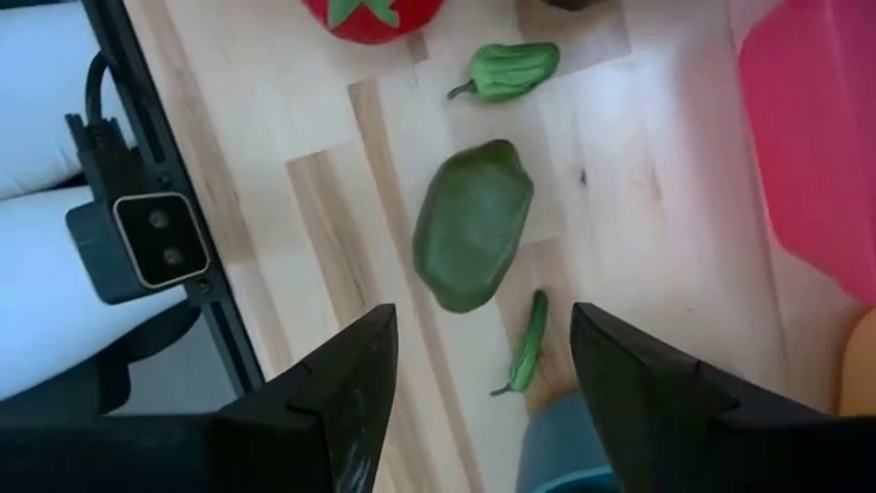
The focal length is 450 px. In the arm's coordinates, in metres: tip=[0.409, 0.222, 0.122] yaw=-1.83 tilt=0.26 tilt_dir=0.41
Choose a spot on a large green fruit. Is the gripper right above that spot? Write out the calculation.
Large green fruit: at (479, 197)
Where the gripper would land: (501, 267)
Error right in the picture ≈ -0.010 m
Error up in the picture ≈ 0.028 m
Picture right, in the arm's axes = (cos(yaw), sin(yaw)) = (cos(-1.83), sin(-1.83)) = (-0.256, -0.967)
Picture up, in the arm's axes = (-sin(yaw), cos(yaw)) = (0.967, -0.256)
Move = error right × picture right + error up × picture up = -0.010 × (-0.256, -0.967) + 0.028 × (0.967, -0.256) = (0.030, 0.003) m
Target = tip + move = (0.409, 0.222) + (0.030, 0.003) = (0.439, 0.225) m
Length of the move = √(0.030² + 0.003²) = 0.030 m
Lined up (within 0.02 m)? 0.030 ≥ 0.02, so no
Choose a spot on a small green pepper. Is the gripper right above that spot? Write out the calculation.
Small green pepper: at (509, 67)
Where the gripper would land: (501, 267)
Error right in the picture ≈ 0.002 m
Error up in the picture ≈ 0.083 m
Picture right, in the arm's axes = (cos(yaw), sin(yaw)) = (cos(-1.83), sin(-1.83)) = (-0.256, -0.967)
Picture up, in the arm's axes = (-sin(yaw), cos(yaw)) = (0.967, -0.256)
Move = error right × picture right + error up × picture up = 0.002 × (-0.256, -0.967) + 0.083 × (0.967, -0.256) = (0.080, -0.023) m
Target = tip + move = (0.409, 0.222) + (0.080, -0.023) = (0.489, 0.199) m
Length of the move = √(0.080² + (-0.023)²) = 0.083 m
Lined up (within 0.02 m)? 0.083 ≥ 0.02, so no
